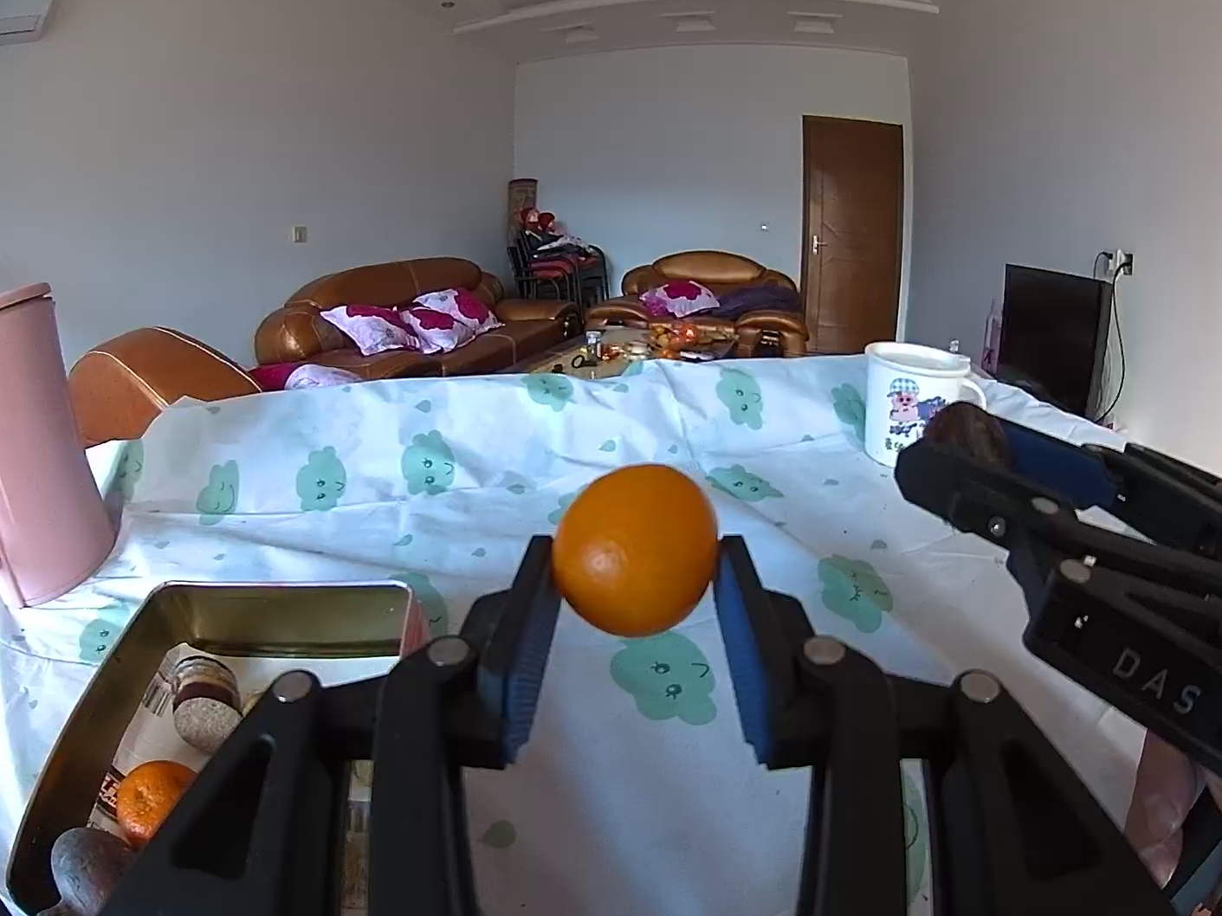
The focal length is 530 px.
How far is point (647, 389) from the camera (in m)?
0.47
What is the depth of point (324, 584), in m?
0.20
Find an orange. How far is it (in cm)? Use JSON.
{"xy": [634, 557], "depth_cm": 10.2}
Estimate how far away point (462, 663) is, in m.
0.07
